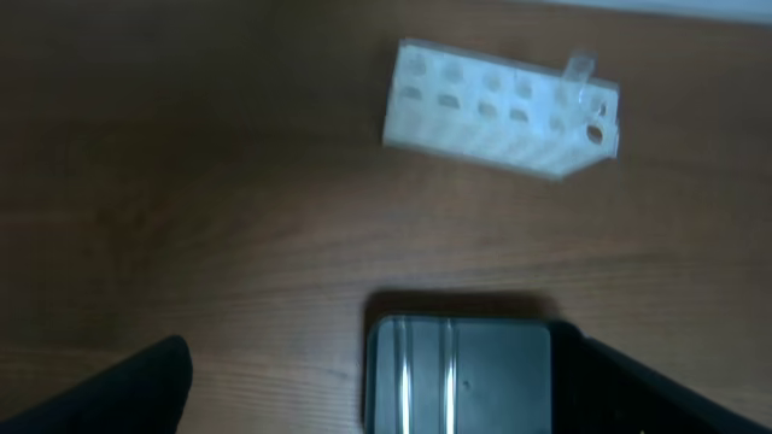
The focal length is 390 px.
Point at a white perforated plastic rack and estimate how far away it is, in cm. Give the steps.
Location: (499, 112)
Opposite edges: (390, 101), (616, 120)
Apparent size = √((616 − 390)² + (120 − 101)²) = 227 px
True size ≈ 17.9 cm
Depth = focal length × true size / apparent size = 390 × 17.9 / 227 = 30.8 cm
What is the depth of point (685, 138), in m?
0.403
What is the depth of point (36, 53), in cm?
37.1
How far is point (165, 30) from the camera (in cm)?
38.2
